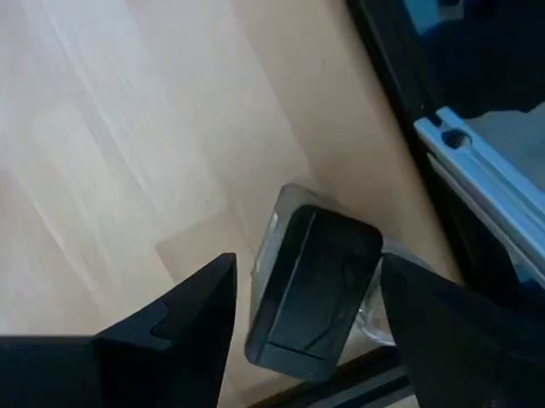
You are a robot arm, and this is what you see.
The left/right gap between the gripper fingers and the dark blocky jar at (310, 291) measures 0.4 centimeters to the right.
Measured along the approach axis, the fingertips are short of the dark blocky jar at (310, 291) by 0.9 centimeters.
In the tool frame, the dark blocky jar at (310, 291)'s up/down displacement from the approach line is 1.2 centimeters down.
